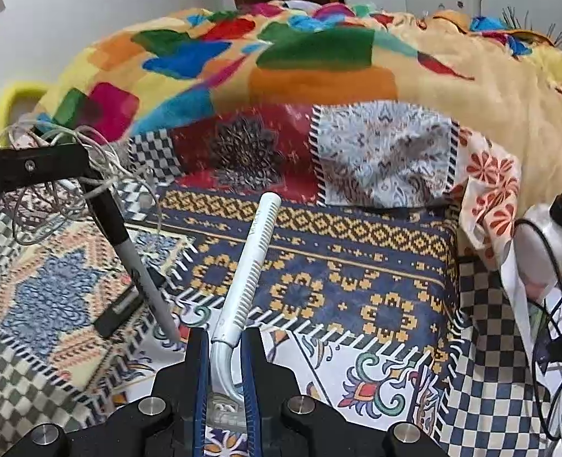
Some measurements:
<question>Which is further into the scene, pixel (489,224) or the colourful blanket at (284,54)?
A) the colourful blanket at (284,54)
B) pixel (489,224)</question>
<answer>A</answer>
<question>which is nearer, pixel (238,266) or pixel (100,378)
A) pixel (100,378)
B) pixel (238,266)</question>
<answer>B</answer>
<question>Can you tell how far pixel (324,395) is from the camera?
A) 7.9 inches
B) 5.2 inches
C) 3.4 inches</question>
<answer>A</answer>
